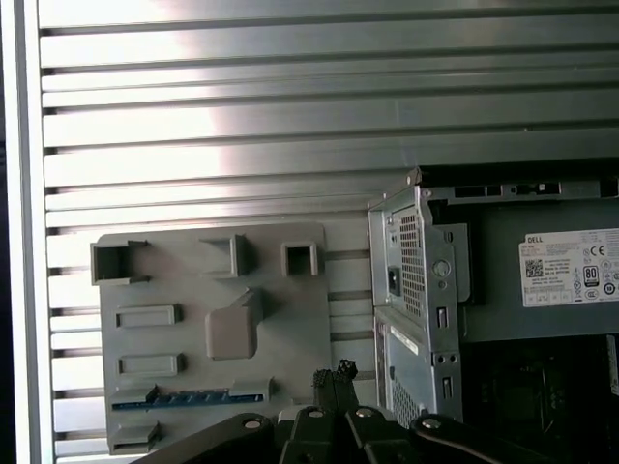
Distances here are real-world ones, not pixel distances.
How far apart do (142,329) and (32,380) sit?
0.404 feet

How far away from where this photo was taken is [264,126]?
1.246ft

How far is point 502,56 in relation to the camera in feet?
1.263

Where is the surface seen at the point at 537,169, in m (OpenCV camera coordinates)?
(0.128, -0.038, 0.212)

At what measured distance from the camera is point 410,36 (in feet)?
1.260

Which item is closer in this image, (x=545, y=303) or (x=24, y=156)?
(x=545, y=303)

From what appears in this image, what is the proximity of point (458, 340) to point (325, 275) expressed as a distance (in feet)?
0.556

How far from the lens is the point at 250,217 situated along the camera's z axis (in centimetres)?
37.7

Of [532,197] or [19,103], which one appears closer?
[532,197]

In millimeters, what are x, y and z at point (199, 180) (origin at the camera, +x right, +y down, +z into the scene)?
(-107, -56, 377)

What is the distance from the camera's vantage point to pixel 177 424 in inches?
14.29

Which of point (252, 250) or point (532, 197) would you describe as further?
point (252, 250)

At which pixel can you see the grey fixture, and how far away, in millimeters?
(291,320), 369 millimeters

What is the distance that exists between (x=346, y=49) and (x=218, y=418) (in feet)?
1.253

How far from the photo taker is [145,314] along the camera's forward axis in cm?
35.6

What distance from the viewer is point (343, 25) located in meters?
0.383

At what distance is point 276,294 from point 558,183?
0.811 feet

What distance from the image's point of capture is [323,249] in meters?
0.373
